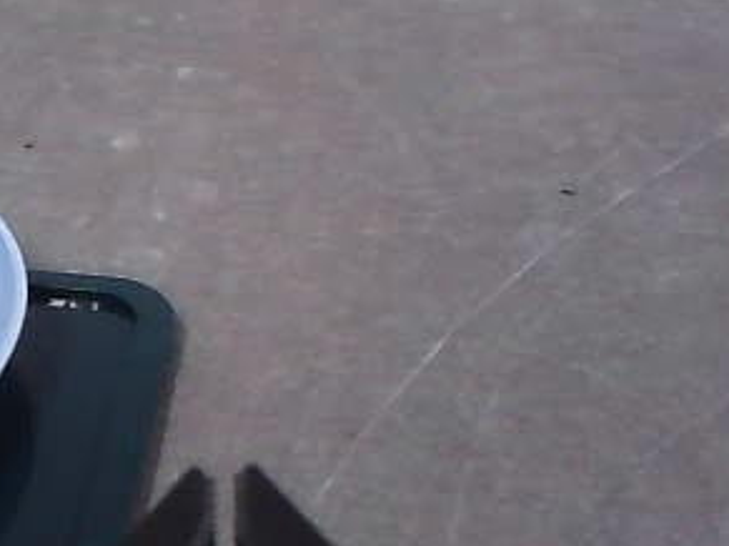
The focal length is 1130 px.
<question>depth of the spot at pixel (409, 234)
a. 43 cm b. 20 cm c. 93 cm</question>
<answer>a</answer>
<question>For the log: distance between the spot at pixel (554, 246) and the spot at pixel (412, 409)?
a. 12 cm b. 22 cm</question>
<answer>a</answer>
<question>Let me know the depth of the spot at pixel (554, 246).
a. 44 cm b. 167 cm c. 69 cm d. 107 cm</question>
<answer>a</answer>
<question>From where this photo was taken, how far away is the spot at pixel (412, 409)?
a. 16 cm b. 35 cm</question>
<answer>b</answer>
<question>Where along the depth axis is the spot at pixel (417, 266), counting from the camera?
a. 41 cm b. 23 cm</question>
<answer>a</answer>
<question>how far is it the spot at pixel (497, 63) to the spot at pixel (417, 266)
a. 14 cm b. 21 cm c. 9 cm d. 32 cm</question>
<answer>b</answer>
